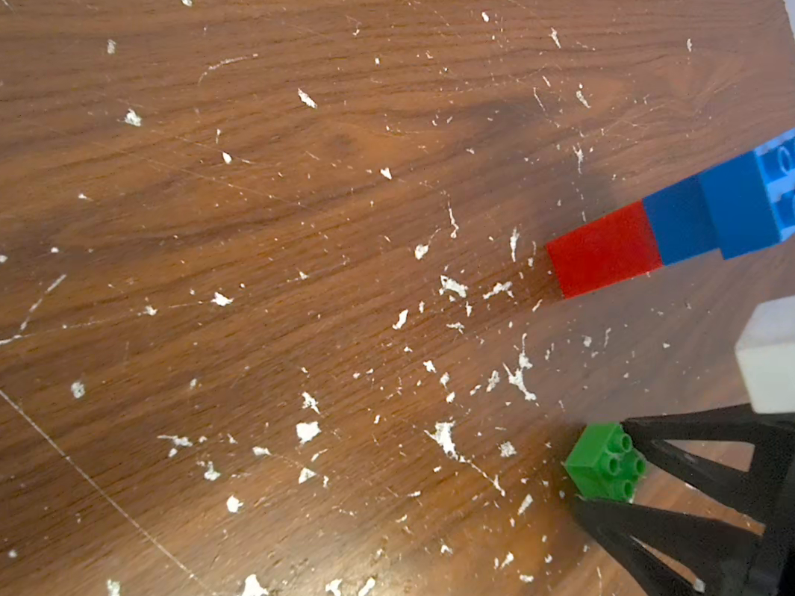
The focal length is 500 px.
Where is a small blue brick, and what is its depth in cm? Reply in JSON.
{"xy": [677, 213], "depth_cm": 22.4}
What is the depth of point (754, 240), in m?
0.189
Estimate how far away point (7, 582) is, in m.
0.146
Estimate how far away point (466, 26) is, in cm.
27.5
